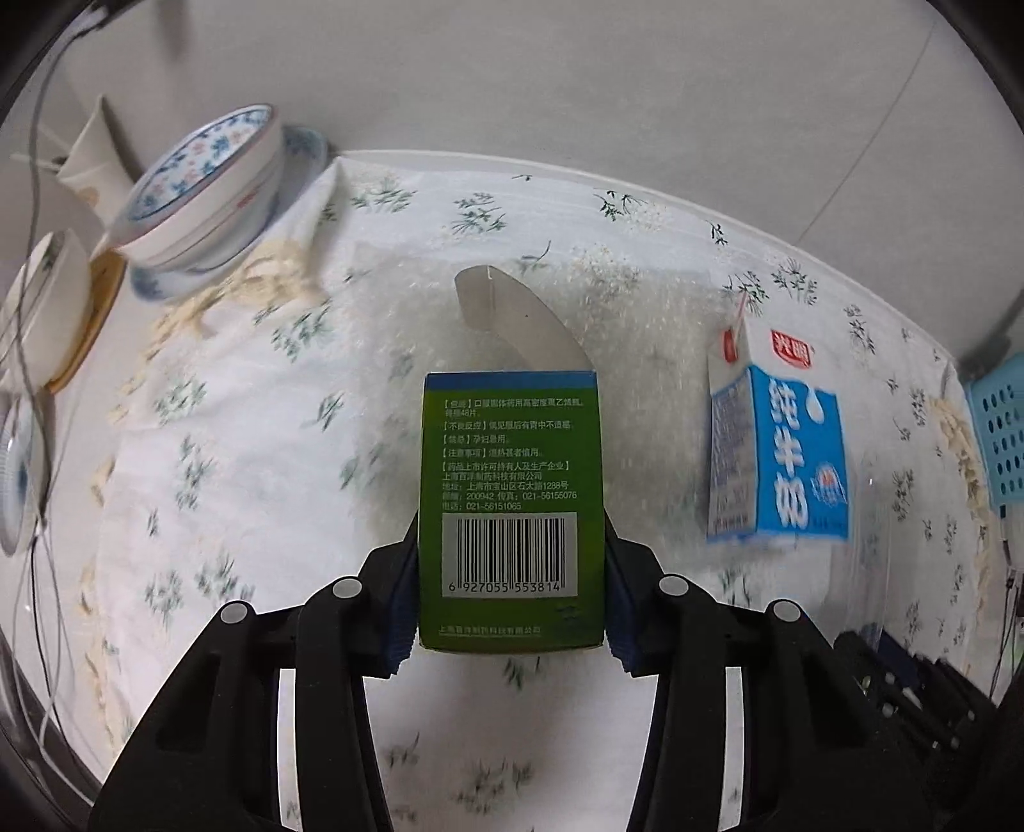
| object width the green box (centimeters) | 4.5 |
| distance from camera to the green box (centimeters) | 9.3 |
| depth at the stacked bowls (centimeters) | 14.7 |
